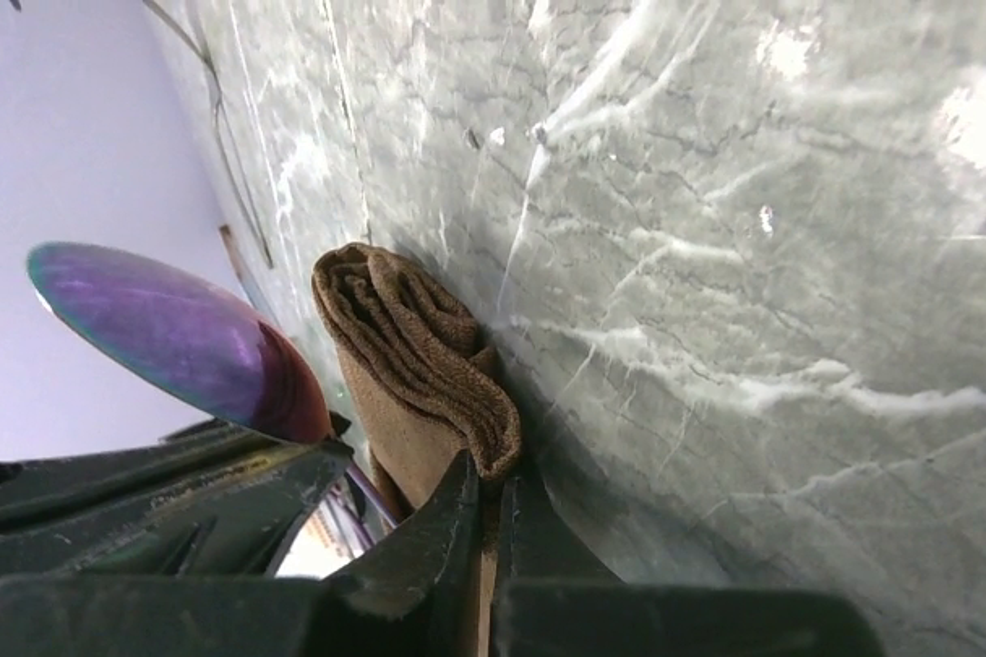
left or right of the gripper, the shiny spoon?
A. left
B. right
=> A
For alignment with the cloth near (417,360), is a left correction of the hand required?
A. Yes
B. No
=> A
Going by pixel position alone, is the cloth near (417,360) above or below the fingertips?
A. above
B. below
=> A
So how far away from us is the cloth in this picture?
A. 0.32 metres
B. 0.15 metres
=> B
